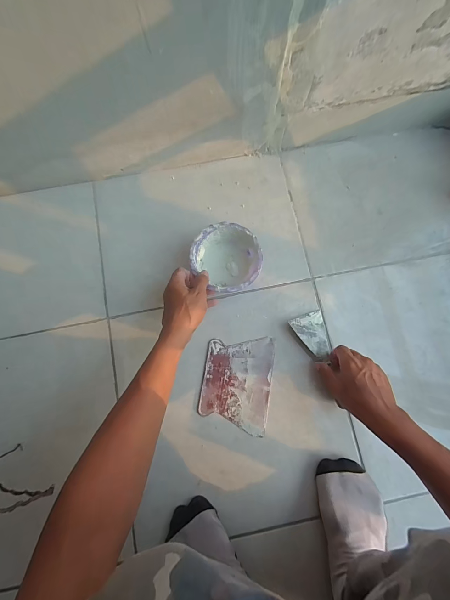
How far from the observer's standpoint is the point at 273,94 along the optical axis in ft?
1.455

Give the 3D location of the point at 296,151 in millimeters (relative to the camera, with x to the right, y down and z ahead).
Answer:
(153, -318, 579)

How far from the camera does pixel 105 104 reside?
1.386 feet

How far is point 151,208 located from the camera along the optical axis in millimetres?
558

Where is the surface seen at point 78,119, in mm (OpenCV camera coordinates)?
(-237, -293, 438)

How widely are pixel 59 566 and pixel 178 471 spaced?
24.7cm

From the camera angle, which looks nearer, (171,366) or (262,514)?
(171,366)

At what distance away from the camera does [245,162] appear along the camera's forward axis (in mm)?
576

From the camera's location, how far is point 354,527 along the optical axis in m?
0.406

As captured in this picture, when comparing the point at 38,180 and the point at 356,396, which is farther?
the point at 38,180

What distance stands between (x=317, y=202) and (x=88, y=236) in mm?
470

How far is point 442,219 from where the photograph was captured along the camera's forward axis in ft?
1.801

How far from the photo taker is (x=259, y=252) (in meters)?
0.483

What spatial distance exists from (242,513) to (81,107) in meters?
0.700

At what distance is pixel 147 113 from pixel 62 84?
119 millimetres

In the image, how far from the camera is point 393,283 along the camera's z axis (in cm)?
53.1

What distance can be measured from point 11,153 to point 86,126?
0.138m

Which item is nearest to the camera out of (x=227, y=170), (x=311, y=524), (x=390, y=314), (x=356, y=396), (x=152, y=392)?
(x=152, y=392)

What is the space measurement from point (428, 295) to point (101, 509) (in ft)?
2.028

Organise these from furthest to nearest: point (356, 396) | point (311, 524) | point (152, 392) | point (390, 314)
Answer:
point (390, 314)
point (311, 524)
point (356, 396)
point (152, 392)

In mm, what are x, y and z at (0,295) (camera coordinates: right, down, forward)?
(-420, -8, 506)

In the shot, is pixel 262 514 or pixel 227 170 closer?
pixel 262 514

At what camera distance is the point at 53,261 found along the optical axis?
529 mm
